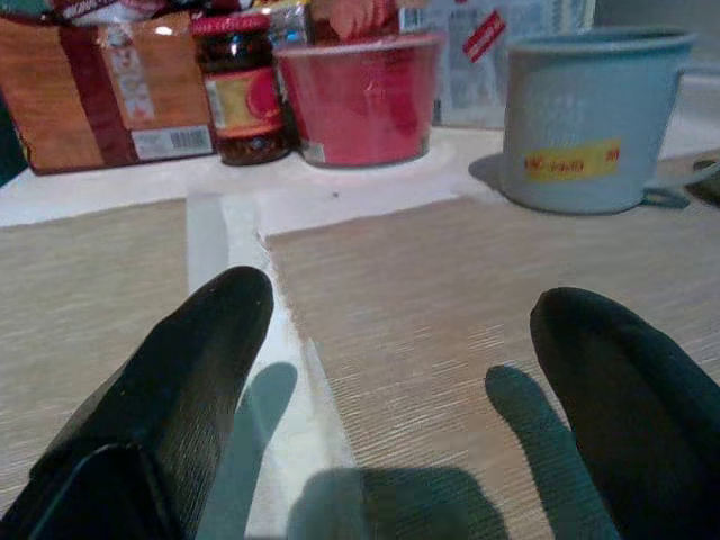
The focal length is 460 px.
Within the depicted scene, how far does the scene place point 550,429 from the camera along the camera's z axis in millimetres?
121

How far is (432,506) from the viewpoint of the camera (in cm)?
10.6

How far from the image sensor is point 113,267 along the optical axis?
0.231 m

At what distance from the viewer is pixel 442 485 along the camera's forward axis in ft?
0.362

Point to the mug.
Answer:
(592, 118)

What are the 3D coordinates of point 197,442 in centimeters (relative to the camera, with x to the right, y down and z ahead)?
(-2.5, 2.6, 6.9)

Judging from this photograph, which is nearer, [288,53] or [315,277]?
[315,277]

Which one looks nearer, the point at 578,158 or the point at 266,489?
the point at 266,489

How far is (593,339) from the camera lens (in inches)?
3.18

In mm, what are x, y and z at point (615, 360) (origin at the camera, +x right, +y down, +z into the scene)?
(41, 15, 75)

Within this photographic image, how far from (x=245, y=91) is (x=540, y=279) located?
0.892 ft

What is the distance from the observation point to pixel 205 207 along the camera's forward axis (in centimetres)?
29.9

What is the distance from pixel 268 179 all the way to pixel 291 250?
5.16 inches

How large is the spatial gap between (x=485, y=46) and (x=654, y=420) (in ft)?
1.217

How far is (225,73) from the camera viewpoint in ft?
1.130

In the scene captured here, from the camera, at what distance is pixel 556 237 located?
0.712 feet

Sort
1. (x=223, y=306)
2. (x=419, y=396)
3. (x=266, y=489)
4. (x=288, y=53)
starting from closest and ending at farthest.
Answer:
(x=223, y=306) → (x=266, y=489) → (x=419, y=396) → (x=288, y=53)

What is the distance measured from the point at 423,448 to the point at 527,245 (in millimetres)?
125
